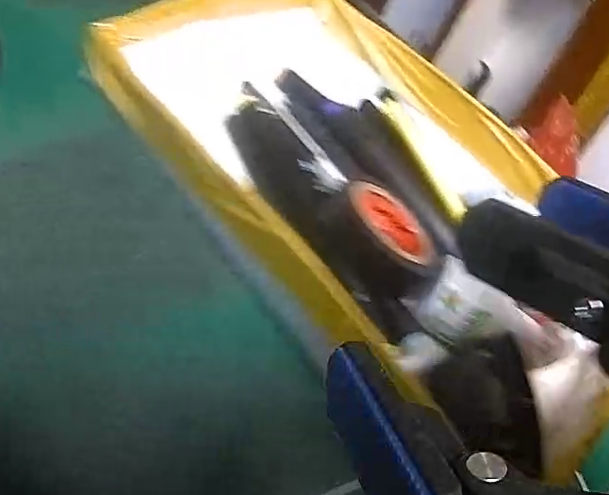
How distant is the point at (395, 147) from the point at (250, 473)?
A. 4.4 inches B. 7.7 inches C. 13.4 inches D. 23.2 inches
B
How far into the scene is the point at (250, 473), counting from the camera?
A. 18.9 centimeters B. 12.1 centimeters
A
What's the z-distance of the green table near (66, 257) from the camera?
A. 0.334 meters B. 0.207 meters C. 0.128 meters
B
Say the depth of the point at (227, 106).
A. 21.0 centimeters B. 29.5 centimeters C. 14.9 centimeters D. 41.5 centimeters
B
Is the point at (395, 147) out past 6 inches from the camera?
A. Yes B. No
A
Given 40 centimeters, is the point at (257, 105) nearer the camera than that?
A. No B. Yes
B
